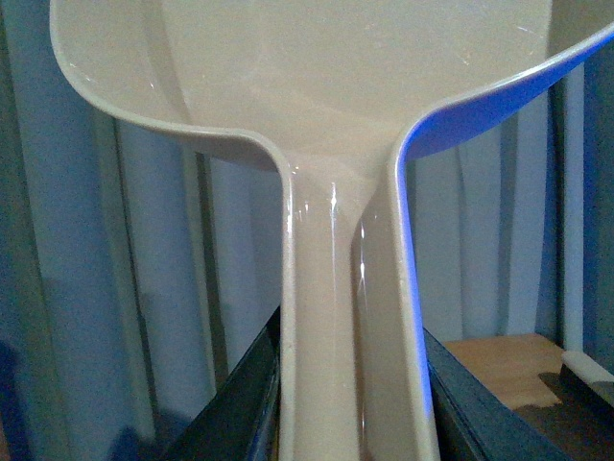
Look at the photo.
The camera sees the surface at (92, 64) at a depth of 15.1 centimetres.
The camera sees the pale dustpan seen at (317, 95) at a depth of 17.6 centimetres.
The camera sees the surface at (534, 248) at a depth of 72.0 centimetres.
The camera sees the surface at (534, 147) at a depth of 68.3 centimetres.
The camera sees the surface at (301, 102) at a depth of 17.6 centimetres.
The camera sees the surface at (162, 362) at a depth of 68.4 centimetres.
